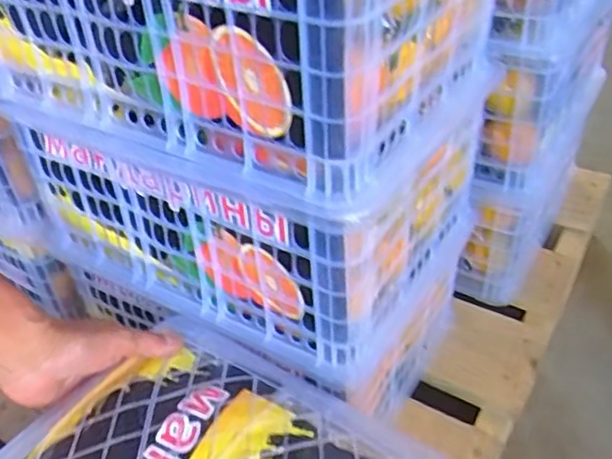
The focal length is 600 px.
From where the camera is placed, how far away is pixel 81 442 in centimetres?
46.9

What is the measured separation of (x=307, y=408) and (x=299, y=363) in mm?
45

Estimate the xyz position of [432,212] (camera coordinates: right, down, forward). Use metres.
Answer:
(0.119, -0.016, 0.563)

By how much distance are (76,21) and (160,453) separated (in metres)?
0.33

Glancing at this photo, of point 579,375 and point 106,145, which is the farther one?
point 579,375

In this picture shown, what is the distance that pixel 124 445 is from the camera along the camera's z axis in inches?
18.31

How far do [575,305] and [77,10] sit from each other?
80.8 cm

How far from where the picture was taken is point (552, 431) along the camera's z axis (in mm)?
768

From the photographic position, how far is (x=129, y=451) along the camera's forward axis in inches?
18.26

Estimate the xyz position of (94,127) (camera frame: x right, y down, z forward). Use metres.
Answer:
(-0.177, -0.086, 0.512)

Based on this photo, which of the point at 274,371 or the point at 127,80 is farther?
the point at 274,371

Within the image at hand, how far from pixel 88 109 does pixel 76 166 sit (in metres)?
0.08

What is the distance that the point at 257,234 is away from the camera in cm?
46.7

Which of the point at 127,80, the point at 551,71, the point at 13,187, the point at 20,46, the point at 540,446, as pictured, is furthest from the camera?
the point at 540,446

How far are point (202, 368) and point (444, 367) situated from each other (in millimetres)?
329

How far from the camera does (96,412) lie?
1.623 ft

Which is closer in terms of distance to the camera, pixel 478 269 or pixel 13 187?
pixel 13 187

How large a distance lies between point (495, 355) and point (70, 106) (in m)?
0.55

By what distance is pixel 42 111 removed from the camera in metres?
0.53

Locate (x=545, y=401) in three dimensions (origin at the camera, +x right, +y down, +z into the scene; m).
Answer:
(0.319, 0.229, 0.797)

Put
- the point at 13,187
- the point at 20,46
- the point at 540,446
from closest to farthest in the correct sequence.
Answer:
the point at 20,46, the point at 13,187, the point at 540,446

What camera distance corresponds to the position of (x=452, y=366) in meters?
0.74

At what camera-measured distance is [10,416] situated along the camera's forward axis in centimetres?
72.5
